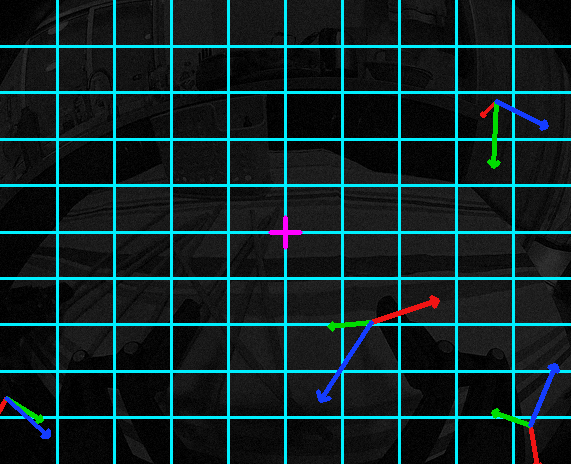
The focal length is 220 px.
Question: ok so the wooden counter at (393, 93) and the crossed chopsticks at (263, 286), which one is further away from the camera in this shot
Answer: the wooden counter

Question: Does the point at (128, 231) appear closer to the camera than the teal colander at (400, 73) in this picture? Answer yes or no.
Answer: yes

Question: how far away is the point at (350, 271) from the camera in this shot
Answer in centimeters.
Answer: roughly 19.8 cm

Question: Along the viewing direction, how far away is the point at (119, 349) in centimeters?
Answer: roughly 13.7 cm

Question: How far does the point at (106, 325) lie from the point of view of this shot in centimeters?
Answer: roughly 15.2 cm

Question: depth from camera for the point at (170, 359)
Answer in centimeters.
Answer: roughly 7.4 cm

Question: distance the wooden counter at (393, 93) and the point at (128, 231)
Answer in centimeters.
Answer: roughly 66.1 cm

